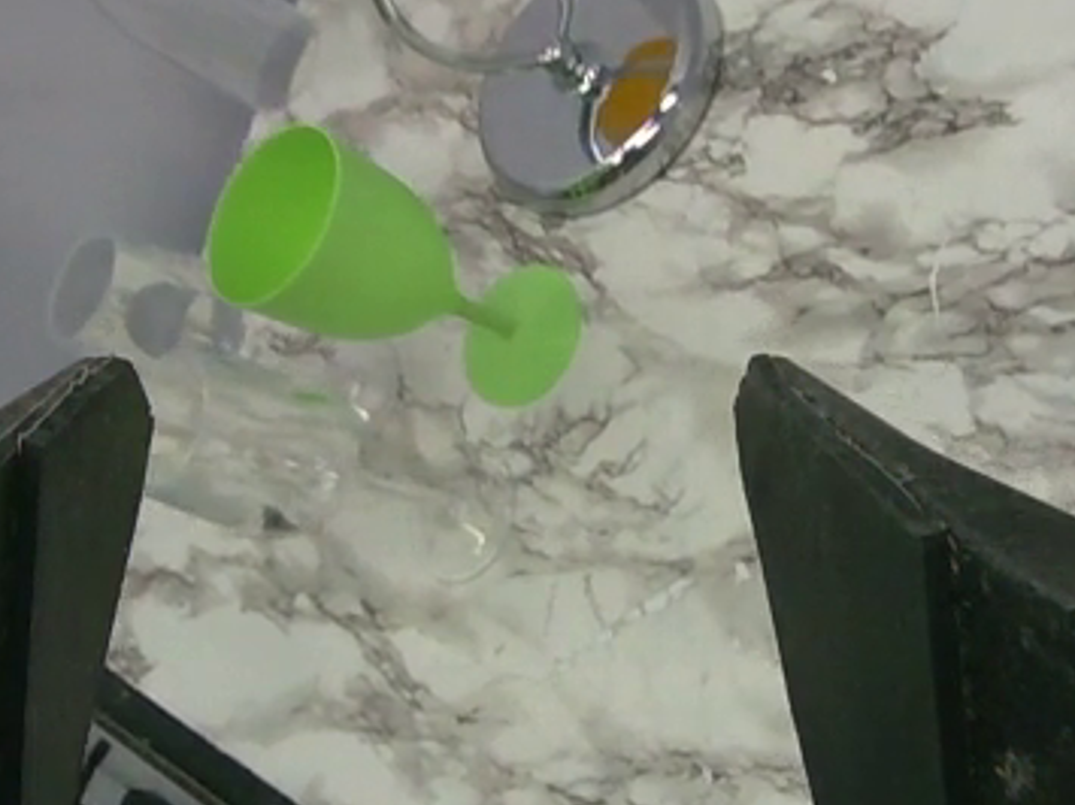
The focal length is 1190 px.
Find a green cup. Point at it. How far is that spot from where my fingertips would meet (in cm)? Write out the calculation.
Where the fingertips would meet: pixel (435, 388), depth ≈ 14.9 cm
Green cup: pixel (322, 246), depth ≈ 46.6 cm
Ahead = object depth - fingertip depth = 46.6 - 14.9 = 31.7 cm
Right of the fingertips ≈ -5.7 cm
Down from the fingertips ≈ -1.4 cm
Total distance = sqrt(ahead^2 + right^2 + down^2) = sqrt(31.7^2 + (-5.7)^2 + (-1.4)^2) = 32.2 cm
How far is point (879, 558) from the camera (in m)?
0.096
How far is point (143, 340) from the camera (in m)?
0.560
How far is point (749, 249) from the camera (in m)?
0.532
